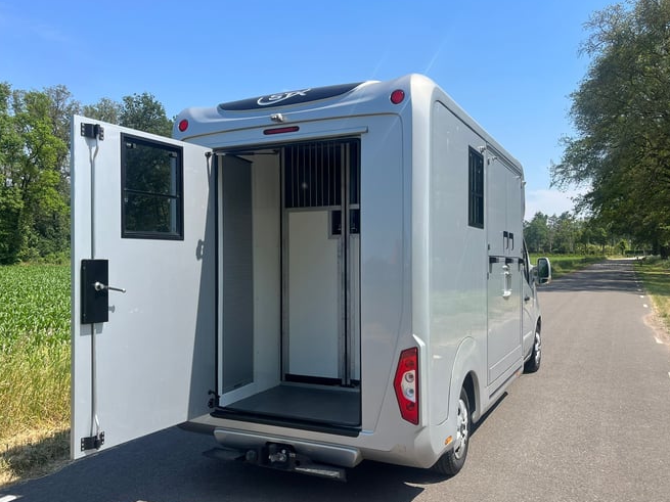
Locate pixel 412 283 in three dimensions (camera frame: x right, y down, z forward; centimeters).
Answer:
(50, 21, 353)

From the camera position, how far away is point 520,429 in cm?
565

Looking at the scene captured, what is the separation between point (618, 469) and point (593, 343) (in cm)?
712

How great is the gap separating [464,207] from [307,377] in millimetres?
2298

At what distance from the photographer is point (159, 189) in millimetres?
3772

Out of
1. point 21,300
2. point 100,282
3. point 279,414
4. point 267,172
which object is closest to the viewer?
point 100,282

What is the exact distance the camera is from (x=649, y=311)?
660 inches

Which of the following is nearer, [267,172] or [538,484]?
[538,484]

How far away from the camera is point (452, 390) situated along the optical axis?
3979 mm

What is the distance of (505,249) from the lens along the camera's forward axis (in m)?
5.91

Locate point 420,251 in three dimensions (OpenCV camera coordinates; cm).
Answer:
(55, 0, 357)

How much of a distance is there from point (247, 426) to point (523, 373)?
5.51 metres

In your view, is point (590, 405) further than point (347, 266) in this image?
Yes

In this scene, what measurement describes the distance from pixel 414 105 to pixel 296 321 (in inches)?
103

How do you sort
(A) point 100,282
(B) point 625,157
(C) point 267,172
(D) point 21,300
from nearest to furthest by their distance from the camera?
(A) point 100,282 → (C) point 267,172 → (D) point 21,300 → (B) point 625,157

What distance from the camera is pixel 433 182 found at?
3.73m

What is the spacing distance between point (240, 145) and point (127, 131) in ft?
2.98

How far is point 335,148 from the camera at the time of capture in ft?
17.6

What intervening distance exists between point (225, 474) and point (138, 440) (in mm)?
1381

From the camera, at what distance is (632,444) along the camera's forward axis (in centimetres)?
523

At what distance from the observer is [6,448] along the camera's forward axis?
4911mm

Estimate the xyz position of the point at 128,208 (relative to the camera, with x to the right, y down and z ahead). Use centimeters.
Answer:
(-132, -28, 350)

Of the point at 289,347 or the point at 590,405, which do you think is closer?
the point at 289,347
